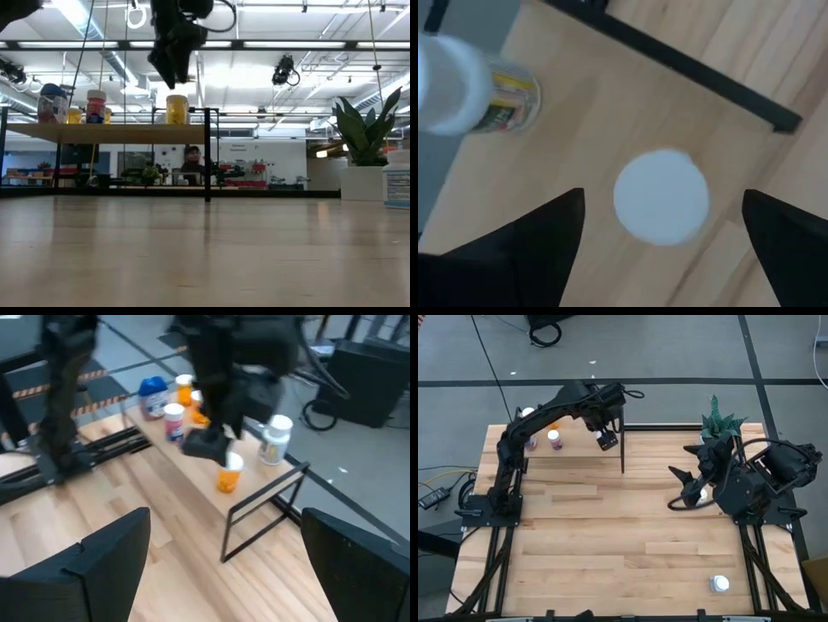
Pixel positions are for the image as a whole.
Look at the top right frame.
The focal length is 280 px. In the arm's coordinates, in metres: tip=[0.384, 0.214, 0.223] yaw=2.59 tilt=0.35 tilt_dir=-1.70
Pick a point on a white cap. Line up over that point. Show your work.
White cap: pixel (660, 196)
Going straight down, the gripper lands at: (672, 196)
Gap right in the picture ~ -0.005 m
Gap up in the picture ~ -0.001 m
Picture right, in the arm's axes = (cos(yaw), sin(yaw)) = (cos(2.59), sin(2.59)) = (-0.852, 0.524)
Picture up, in the arm's axes = (-sin(yaw), cos(yaw)) = (-0.524, -0.852)
Move = gap right * picture right + gap up * picture up = -0.005 * (-0.852, 0.524) + (-0.001) * (-0.524, -0.852) = (0.005, -0.002) m
New position = tip + move = (0.384, 0.214) + (0.005, -0.002) = (0.389, 0.212) m
Distance to move = sqrt(0.005**2 + (-0.002)**2) = 0.005 m
Lined up before the move (within 0.02 m)? 0.005 < 0.02, so yes
